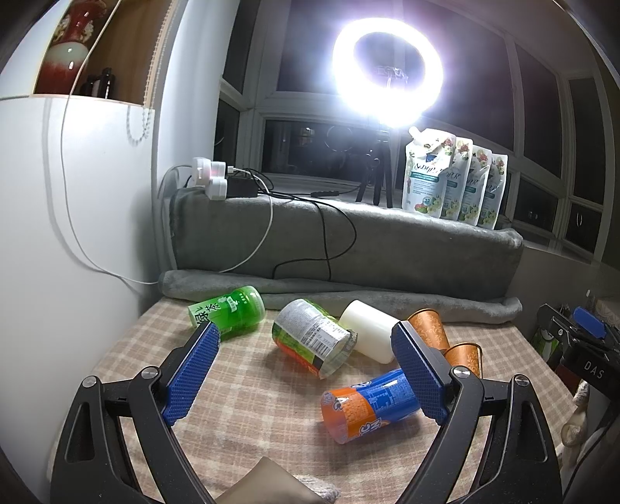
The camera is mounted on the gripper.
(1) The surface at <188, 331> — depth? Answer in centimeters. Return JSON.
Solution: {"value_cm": 35.2}
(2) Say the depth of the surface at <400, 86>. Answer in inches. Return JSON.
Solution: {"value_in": 16.3}
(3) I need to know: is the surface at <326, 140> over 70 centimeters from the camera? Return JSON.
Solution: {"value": true}
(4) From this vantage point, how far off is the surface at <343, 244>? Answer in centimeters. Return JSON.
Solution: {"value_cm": 43.6}
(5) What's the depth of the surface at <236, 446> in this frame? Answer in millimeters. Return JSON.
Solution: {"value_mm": 188}
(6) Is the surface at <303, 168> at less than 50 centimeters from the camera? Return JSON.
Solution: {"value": false}
